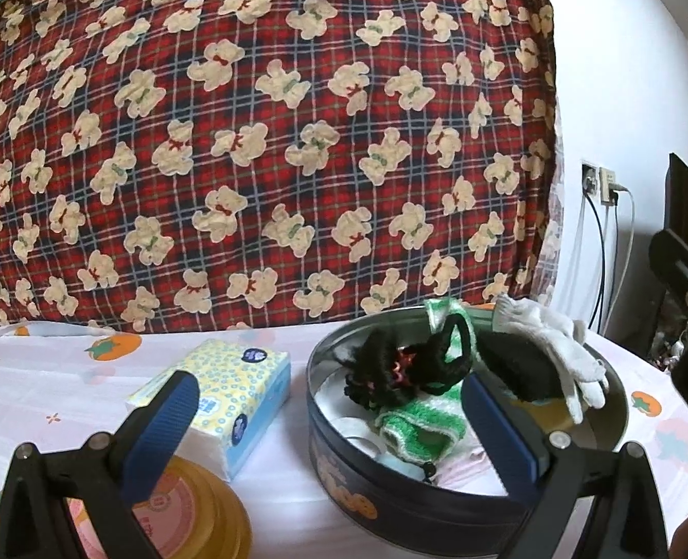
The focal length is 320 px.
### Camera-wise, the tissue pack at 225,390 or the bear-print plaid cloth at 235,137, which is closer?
Going with the tissue pack.

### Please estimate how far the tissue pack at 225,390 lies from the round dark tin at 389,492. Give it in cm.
Approximately 14.0 centimetres.

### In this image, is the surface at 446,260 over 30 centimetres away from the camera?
yes

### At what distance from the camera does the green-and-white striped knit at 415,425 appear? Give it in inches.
Maybe 7.6 inches.

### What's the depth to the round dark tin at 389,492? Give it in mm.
Maybe 129 millimetres.

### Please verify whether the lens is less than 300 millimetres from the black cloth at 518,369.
yes

